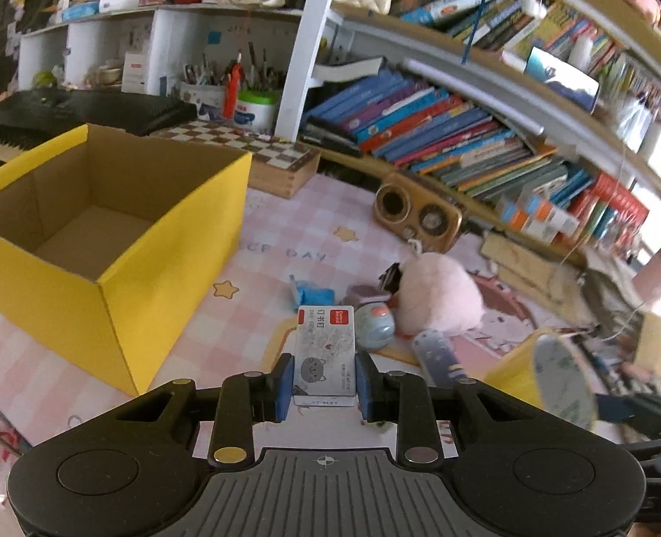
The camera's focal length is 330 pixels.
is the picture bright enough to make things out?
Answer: yes, it's bright and evenly lit enough to see most things, though the far edges look a bit soft.
Say which is more distant from the camera: the small white staple box @ column 325, row 354 or the point @ column 232, row 91.
Answer: The point @ column 232, row 91
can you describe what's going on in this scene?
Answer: a black gripper is holding a small white box above a messy desk with a pink checked cover. there's an open yellow box on the left, a fluffy pink ball and other small items in the middle, and shelves packed with books behind. a checkered board and some cups of pens sit toward the back left.
Is the distance from the camera to the pink plush toy @ column 435, row 297 smaller than the distance from the camera to the open yellow cardboard box @ column 107, row 223?
Answer: Yes
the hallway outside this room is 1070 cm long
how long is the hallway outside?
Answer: the hallway is 1070 cm long.
From the camera, how far is pixel column 136, row 430?
Answer: Approximately 60 millimeters
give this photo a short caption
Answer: gripper holding a small white box over a cluttered desk
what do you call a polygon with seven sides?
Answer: a seven-sided polygon is called a heptagon.
Which one's further back, the point @ column 374, row 324 or pixel column 343, row 184?
Answer: Pixel column 343, row 184
